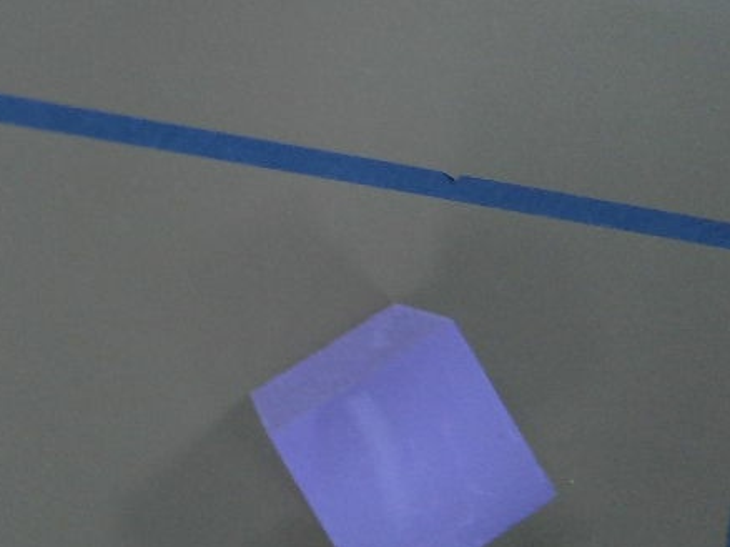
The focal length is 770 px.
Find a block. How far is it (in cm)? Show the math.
Location: (398, 439)
Edges: (309, 505), (495, 394)
Size in pixels = √((495 − 309)² + (505 − 394)²) = 217 px
Physical size ≈ 6.1 cm
Depth = focal length × physical size / size in pixels = 770 × 6.1 / 217 = 21.6 cm
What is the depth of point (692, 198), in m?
0.295
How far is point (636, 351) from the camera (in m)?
0.290
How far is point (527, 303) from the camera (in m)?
0.285
